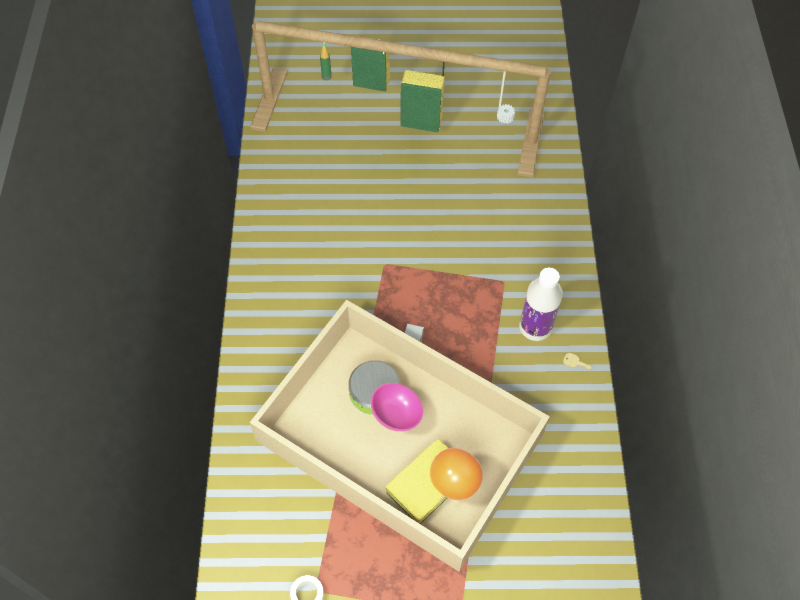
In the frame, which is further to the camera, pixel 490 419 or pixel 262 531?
pixel 490 419

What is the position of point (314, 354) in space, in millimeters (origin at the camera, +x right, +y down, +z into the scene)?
(-138, 88, 1502)

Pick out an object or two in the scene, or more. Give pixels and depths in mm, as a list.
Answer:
- sponge [370, 69]: 1716 mm
- bowl [396, 407]: 1480 mm

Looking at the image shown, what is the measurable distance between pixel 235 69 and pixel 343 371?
151.2 centimetres

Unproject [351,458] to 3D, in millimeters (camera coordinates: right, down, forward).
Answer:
(-77, 250, 1471)

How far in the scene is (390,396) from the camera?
58.38 inches

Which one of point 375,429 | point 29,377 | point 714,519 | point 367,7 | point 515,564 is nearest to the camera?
point 29,377

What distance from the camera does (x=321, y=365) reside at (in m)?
1.553

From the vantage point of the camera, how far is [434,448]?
1.451 meters

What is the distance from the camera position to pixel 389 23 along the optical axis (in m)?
1.964

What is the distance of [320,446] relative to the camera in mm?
1481

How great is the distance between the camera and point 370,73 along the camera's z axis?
1.725 meters

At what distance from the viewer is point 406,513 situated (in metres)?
1.427

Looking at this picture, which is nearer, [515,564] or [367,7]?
[515,564]

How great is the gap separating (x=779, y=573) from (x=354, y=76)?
1107 millimetres

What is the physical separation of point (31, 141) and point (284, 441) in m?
0.558

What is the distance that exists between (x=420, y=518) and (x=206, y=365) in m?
1.019

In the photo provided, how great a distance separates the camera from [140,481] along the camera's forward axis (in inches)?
65.63
